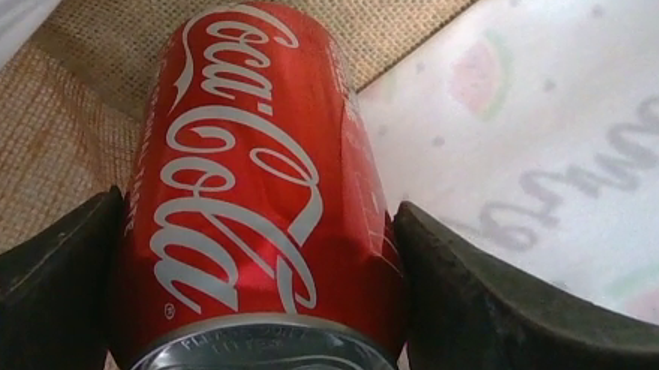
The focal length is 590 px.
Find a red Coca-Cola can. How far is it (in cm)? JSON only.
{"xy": [258, 301], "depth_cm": 9.4}
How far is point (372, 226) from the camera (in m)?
0.116
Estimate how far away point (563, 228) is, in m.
0.138
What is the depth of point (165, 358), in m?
0.095
